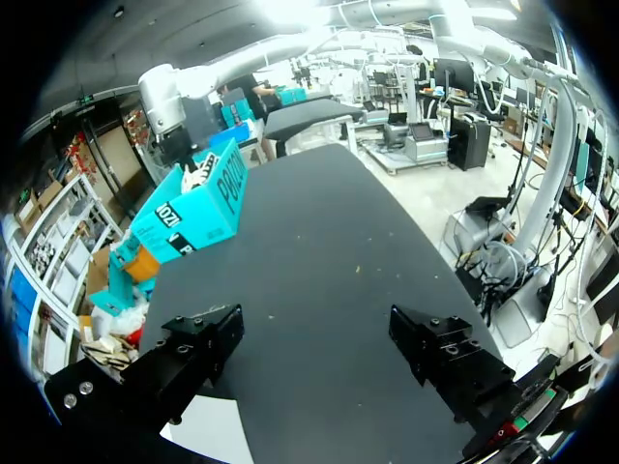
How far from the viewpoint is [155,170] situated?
2.808 m

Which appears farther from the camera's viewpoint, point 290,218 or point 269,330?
point 290,218

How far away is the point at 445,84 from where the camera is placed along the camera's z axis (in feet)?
4.493

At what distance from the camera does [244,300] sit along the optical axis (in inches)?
13.77

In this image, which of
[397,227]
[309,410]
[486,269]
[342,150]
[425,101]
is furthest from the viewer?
[425,101]

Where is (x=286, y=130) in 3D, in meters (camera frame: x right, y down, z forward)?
(-0.192, -0.717, 1.235)

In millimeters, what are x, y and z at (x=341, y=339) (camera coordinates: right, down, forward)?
(38, 146, 265)

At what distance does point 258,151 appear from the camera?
134.3 centimetres

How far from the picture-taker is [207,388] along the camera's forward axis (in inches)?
9.21

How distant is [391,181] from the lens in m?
1.768

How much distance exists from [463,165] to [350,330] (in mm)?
2252

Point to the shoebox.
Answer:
(192, 208)

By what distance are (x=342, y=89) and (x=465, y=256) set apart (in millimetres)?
4217

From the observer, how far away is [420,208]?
1.445 meters

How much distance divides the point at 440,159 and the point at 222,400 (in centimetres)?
239.8

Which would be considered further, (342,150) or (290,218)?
(342,150)

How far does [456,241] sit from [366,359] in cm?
98.8

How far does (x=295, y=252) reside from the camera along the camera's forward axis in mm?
403
